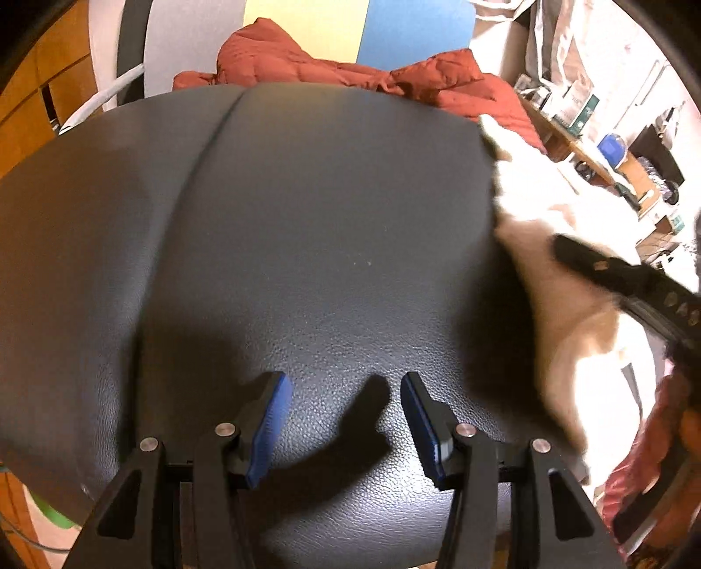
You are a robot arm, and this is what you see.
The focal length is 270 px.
Measured in 3D, the distance from the spot at (261,275) to the spot at (192,423) is 4 inches.
For the spot at (389,372) versus the spot at (192,423), the deeper object is the spot at (389,372).
Relative to the camera, the spot at (268,513) sits at a depth of 4 inches.
Seen from the camera, the spot at (261,275) lies at a depth of 6 inches.
The spot at (401,288) lies at roughly 7 inches from the camera.
